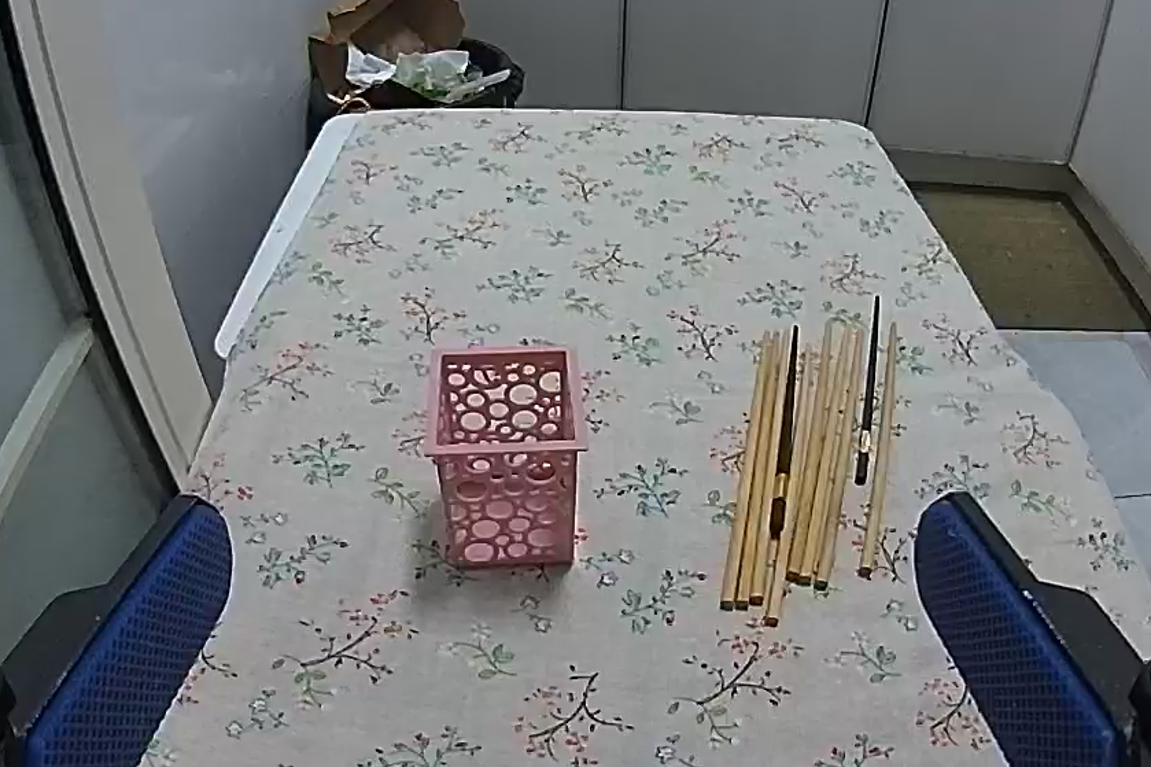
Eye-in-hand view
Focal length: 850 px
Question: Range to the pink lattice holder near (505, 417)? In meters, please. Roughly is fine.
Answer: 0.47 m

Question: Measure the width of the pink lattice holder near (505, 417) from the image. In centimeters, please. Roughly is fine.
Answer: 7 cm

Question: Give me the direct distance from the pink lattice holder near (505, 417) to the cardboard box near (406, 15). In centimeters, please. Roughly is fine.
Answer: 81 cm

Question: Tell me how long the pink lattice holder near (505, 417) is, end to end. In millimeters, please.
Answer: 120 mm

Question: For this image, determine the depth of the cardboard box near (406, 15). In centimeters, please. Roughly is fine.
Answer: 112 cm

